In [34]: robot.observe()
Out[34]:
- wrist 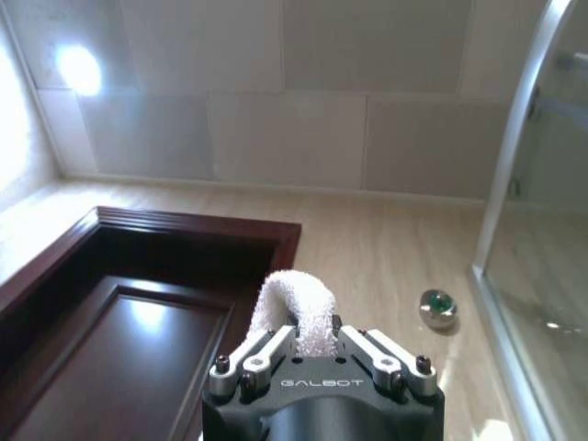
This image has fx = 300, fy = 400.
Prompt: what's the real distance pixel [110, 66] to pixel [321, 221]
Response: about 95.2 centimeters

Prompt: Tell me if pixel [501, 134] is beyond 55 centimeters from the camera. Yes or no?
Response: yes

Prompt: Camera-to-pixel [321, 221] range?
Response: about 107.6 centimeters

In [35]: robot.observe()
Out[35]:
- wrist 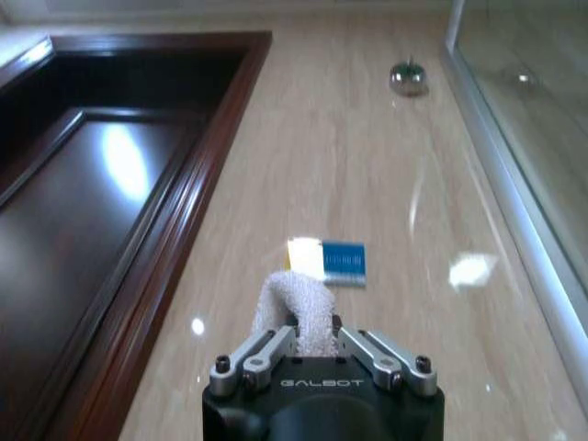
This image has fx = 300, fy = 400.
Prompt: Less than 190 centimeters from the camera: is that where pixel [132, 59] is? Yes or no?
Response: yes

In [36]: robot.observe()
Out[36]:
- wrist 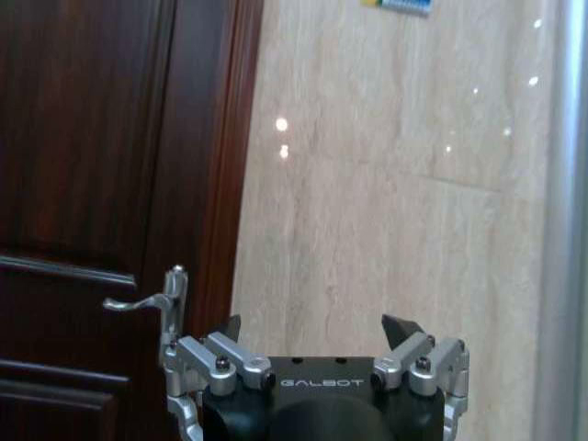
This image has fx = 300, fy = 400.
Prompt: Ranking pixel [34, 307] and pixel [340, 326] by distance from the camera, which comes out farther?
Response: pixel [34, 307]

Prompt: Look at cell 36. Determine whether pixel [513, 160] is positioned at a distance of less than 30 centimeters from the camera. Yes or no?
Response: no

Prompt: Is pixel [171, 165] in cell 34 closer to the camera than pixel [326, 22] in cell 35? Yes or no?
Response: no

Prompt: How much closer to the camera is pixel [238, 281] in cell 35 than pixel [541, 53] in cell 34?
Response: 15.2 centimeters

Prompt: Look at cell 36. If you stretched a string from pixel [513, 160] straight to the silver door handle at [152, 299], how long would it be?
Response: about 63.7 centimeters

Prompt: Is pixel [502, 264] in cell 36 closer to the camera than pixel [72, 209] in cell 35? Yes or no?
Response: yes

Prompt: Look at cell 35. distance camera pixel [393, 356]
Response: about 14.8 centimeters

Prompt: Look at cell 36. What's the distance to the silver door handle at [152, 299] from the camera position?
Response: about 50.9 centimeters

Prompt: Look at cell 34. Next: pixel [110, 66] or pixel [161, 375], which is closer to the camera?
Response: pixel [161, 375]

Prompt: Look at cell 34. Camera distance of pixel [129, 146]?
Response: about 129.6 centimeters

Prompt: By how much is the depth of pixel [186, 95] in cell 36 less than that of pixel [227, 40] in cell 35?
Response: 39.0 centimeters

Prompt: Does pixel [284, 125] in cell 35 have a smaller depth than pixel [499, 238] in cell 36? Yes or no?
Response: no

